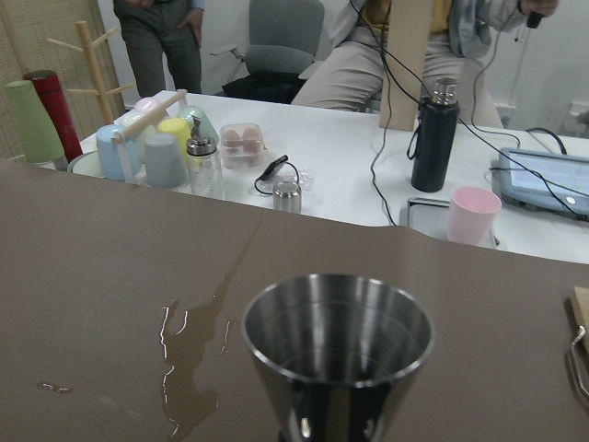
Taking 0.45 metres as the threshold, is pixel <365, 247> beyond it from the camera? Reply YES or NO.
YES
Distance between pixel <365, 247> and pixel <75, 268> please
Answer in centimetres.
Just about 39.6 centimetres.
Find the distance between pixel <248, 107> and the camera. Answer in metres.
Somewhere near 1.299 metres.
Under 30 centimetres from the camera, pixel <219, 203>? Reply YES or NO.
NO
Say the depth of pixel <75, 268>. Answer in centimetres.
Estimated at 57.1 centimetres.
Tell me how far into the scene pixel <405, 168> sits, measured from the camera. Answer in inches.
39.4 inches.
